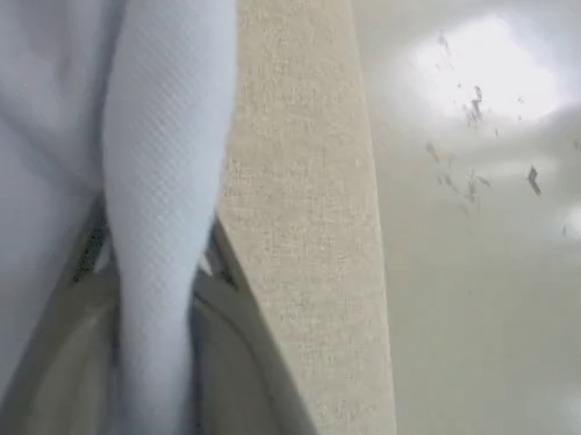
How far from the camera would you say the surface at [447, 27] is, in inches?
Approximately 45.0 in.
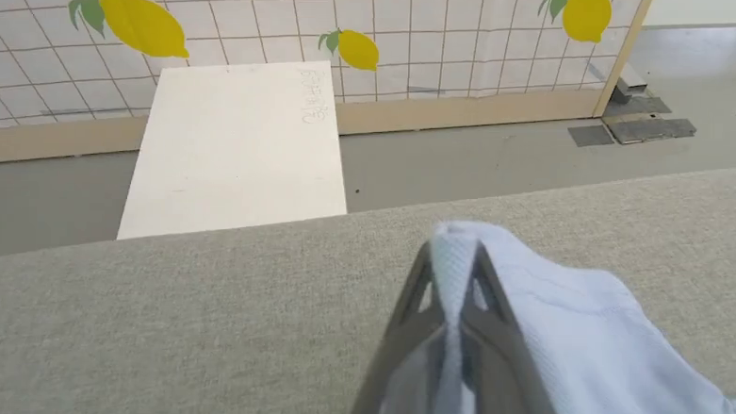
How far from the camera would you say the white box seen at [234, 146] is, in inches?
Approximately 22.1 in.
